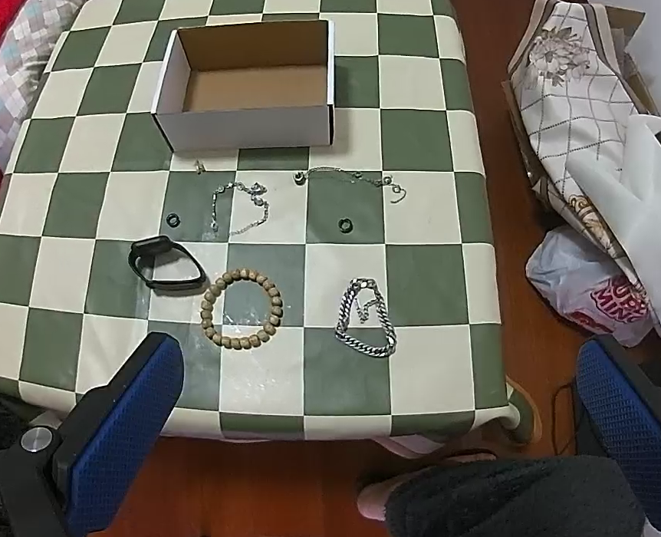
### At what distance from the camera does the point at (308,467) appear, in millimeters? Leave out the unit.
804

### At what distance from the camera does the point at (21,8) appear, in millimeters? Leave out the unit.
552

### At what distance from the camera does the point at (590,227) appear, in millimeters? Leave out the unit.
701

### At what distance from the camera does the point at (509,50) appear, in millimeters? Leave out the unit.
1102

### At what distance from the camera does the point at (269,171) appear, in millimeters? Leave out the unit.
484

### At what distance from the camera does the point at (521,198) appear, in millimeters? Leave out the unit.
962

